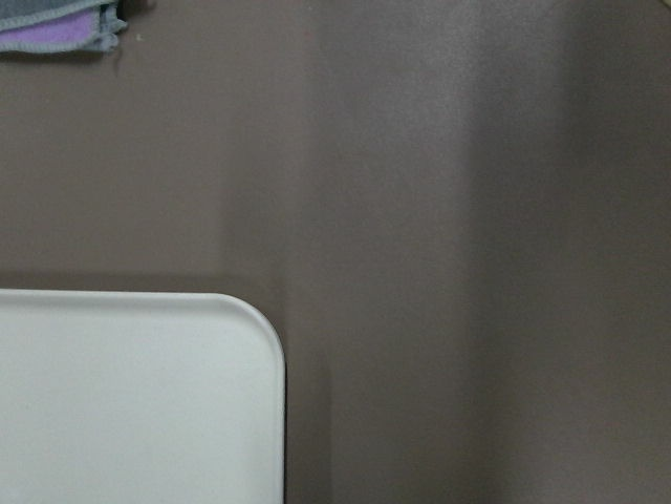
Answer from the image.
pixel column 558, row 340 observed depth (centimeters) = 21
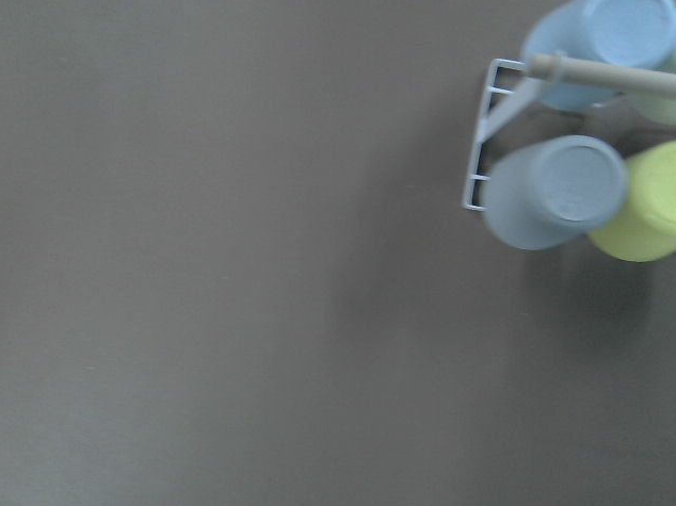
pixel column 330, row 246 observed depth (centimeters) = 45
